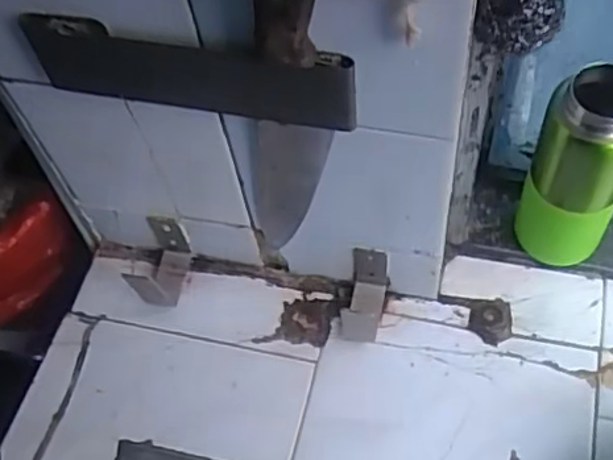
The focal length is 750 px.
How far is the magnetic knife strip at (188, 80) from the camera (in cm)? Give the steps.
Endpoints: (32, 48), (354, 97)
Physical size ≈ 19.5 cm
Size in pixels = √((354 − 32)² + (97 − 48)²) = 326 px
Distance = focal length × physical size / size in pixels = 750 × 19.5 / 326 = 44.9 cm
